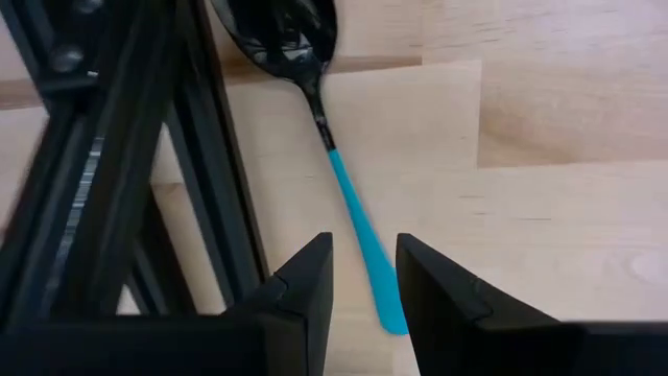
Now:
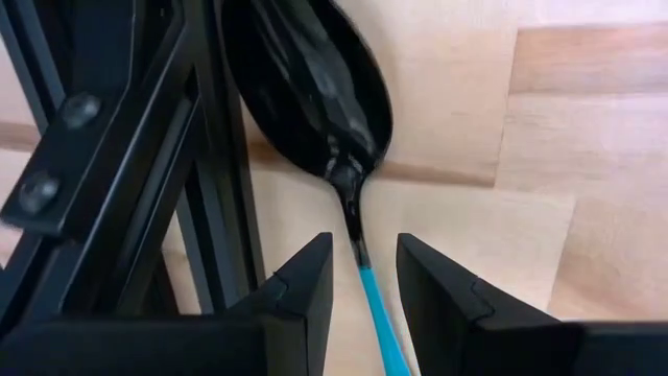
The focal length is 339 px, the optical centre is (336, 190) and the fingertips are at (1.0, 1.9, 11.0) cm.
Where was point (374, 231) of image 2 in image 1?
[335, 119]
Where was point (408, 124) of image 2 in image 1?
[349, 17]
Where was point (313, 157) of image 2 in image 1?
[279, 59]
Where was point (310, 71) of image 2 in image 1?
out of view
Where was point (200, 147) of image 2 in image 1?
[185, 66]
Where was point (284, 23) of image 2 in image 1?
out of view
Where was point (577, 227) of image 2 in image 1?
[487, 86]
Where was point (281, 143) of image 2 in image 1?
[250, 51]
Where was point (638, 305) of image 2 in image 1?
[536, 143]
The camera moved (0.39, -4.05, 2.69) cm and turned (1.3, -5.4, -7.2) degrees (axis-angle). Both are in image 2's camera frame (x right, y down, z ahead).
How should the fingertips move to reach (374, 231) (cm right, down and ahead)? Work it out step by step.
Match in image 1: (335, 119)
Lens distortion: small
With the camera's turn undone = (335, 119) rotated by (-1.3, 5.4, 7.2) degrees = (375, 129)
Shift in y = 129 − 231 = -102 px
Pixels from centre = 129 − 190 = -61 px
Depth = (focal length × move down − pixels from centre × move ahead) ÷ shift = (339 × (-4.05) − (-61) × 2.69) ÷ (-102) = (-1372.95 − (-164.09)) ÷ (-102) = -1208.86 ÷ (-102) = 11.9 cm
Right of the camera = (x − centre x) × depth ÷ focal length = (374 − 336) × 11.9 ÷ 339 = 1.3 cm
Down from the camera = (y − centre y) × depth ÷ focal length = (231 − 190) × 11.9 ÷ 339 = 1.4 cm
From the fingertips = (right, down, depth) − fingertips = (1.3, 1.4, 11.9) − (1.0, 1.9, 11.0) = (0.3, -0.5, 0.9) cm
Between the fingers? maybe
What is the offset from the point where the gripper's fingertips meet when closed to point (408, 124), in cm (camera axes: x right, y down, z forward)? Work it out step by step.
Match in image 1: (349, 17)
Lens distortion: small
With the camera's turn undone = (349, 17) rotated by (-1.3, 5.4, 7.2) degrees = (402, 30)
Shift in y = 30 − 124 = -94 px
Pixels from centre = 30 − 190 = -160 px
Depth = (focal length × move down − pixels from centre × move ahead) ÷ shift = (339 × (-4.05) − (-160) × 2.69) ÷ (-94) = (-1372.95 − (-430.4)) ÷ (-94) = -942.55 ÷ (-94) = 10.0 cm
Right of the camera = (x − centre x) × depth ÷ focal length = (408 − 336) × 10.0 ÷ 339 = 2.1 cm
Down from the camera = (y − centre y) × depth ÷ focal length = (124 − 190) × 10.0 ÷ 339 = -1.9 cm
From the fingertips = (right, down, depth) − fingertips = (2.1, -1.9, 10.0) − (1.0, 1.9, 11.0) = (1.1, -3.8, -1.0) cm
Between the fingers? no
